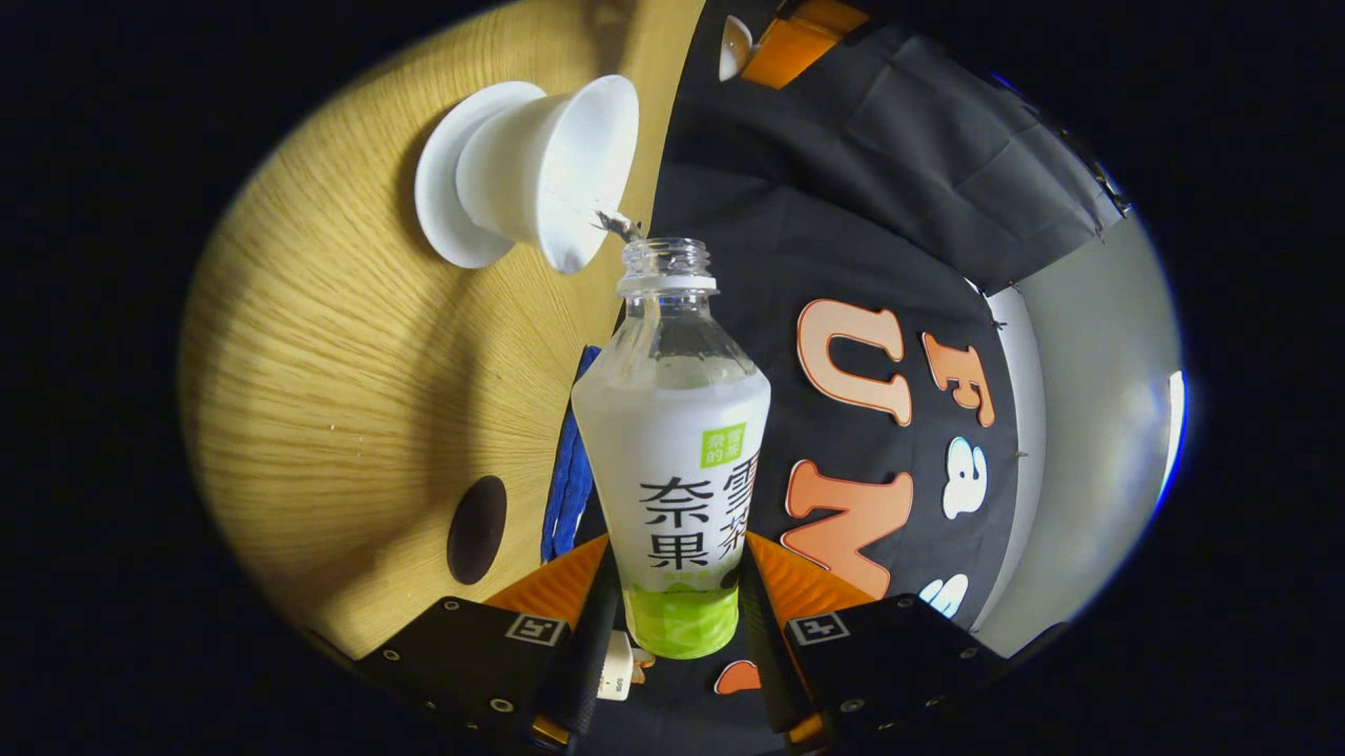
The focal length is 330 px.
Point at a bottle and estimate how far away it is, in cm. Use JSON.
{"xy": [669, 400], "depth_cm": 7.8}
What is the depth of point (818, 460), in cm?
52.7
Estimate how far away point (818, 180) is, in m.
0.54
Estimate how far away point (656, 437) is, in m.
0.08
